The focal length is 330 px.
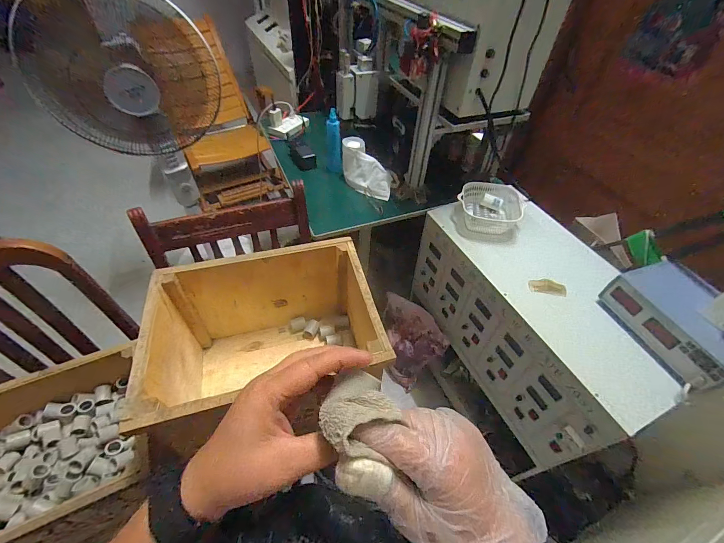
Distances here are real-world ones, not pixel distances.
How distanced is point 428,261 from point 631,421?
2.165 feet

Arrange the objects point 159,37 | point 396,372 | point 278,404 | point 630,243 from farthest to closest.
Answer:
point 396,372, point 159,37, point 630,243, point 278,404

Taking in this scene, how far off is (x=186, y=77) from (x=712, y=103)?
160.8cm

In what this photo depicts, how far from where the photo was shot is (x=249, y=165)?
2.185m

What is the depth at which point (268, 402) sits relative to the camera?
21.6 centimetres

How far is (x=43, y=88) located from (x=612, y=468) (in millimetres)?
2106

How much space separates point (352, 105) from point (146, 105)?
2.264ft

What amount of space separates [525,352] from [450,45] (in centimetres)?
76.4

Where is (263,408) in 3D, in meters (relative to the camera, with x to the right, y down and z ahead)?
(-0.065, 0.091, 0.215)

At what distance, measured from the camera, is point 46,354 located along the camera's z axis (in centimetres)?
75.8

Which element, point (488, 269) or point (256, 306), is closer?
point (256, 306)

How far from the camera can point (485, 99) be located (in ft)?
2.710

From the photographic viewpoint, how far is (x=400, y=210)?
41.47 inches

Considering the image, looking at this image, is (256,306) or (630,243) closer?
(256,306)

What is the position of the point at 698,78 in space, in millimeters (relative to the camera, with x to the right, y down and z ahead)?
(924, -529, 895)

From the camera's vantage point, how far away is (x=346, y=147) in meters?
1.072

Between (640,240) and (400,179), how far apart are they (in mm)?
700

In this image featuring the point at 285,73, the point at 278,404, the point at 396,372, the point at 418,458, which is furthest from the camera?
the point at 285,73

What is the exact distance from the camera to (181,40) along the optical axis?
3.599ft

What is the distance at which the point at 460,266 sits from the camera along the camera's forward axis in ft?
3.111

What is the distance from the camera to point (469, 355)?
106.5 cm

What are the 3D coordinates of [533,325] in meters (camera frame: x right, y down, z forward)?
(0.402, 0.126, 0.761)

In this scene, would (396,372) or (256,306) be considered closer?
(256,306)
